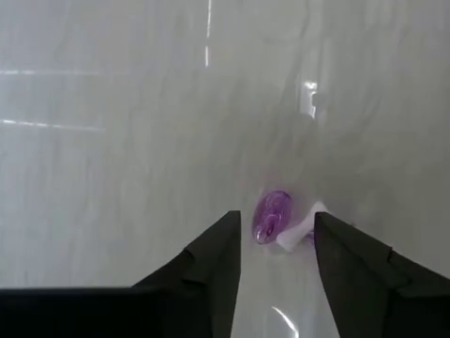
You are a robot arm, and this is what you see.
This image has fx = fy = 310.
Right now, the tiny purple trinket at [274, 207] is 2 cm from the gripper tips.
